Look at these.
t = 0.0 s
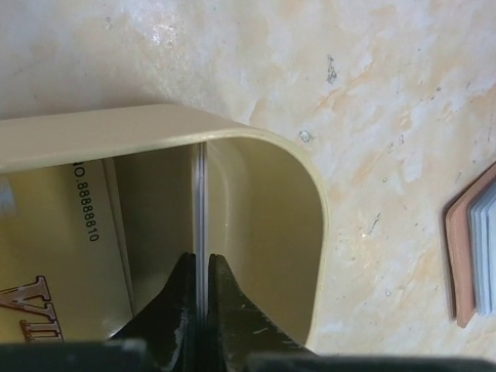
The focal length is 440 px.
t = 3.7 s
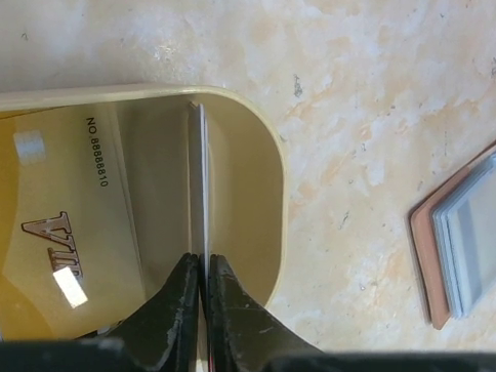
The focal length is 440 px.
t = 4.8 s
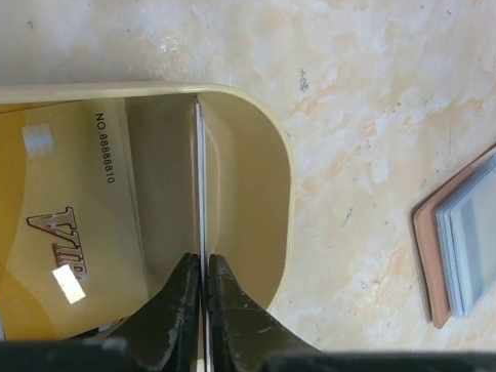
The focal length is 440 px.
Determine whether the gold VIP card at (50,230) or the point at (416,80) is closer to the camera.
the gold VIP card at (50,230)
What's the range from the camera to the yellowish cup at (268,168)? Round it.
16 centimeters
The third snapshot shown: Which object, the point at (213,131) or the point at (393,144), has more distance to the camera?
the point at (393,144)
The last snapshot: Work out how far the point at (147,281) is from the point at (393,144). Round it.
16 centimeters
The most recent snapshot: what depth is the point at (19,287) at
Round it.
14 centimeters
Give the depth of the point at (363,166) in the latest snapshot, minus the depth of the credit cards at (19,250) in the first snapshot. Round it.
14 centimeters
